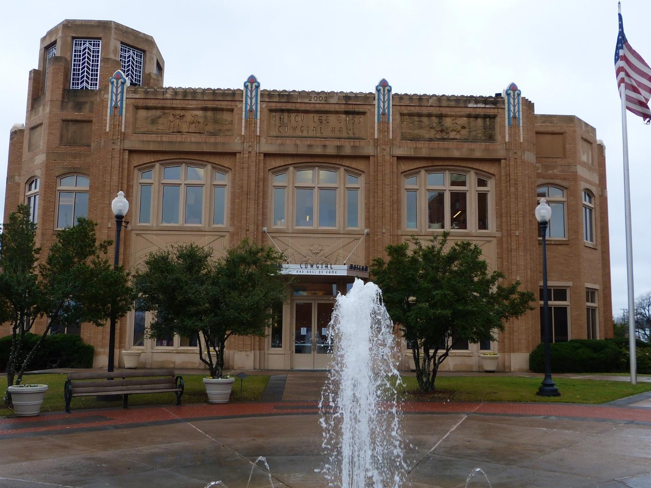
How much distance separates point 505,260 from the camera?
85.0 feet

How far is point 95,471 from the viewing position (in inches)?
321

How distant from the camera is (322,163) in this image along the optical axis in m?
26.3

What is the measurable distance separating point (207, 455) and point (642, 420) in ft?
29.0

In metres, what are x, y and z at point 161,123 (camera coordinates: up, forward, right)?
(4.94, 26.03, -6.73)

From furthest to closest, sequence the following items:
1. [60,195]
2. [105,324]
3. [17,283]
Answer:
[60,195]
[105,324]
[17,283]

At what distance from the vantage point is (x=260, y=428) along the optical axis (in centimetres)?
1181

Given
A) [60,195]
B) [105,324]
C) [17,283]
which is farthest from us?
[60,195]

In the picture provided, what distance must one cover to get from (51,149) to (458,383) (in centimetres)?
2013

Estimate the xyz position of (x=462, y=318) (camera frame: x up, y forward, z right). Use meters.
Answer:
(-1.90, 16.04, 3.52)

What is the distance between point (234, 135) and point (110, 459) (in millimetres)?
18624

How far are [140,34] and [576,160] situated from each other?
2159 cm

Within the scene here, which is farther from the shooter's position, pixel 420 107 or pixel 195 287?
pixel 420 107

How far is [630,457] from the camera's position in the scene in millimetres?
8979

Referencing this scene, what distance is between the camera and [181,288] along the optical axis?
50.7ft

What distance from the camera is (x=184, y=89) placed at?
1024 inches

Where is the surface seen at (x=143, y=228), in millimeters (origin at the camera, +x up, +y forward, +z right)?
(614, 25658, -7389)

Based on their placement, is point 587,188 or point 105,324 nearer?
point 105,324

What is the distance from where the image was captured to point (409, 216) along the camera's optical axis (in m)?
26.5

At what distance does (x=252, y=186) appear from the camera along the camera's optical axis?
84.0 ft

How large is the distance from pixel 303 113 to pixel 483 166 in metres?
7.93

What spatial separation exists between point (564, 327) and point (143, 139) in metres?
19.7

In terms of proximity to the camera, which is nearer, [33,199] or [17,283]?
[17,283]
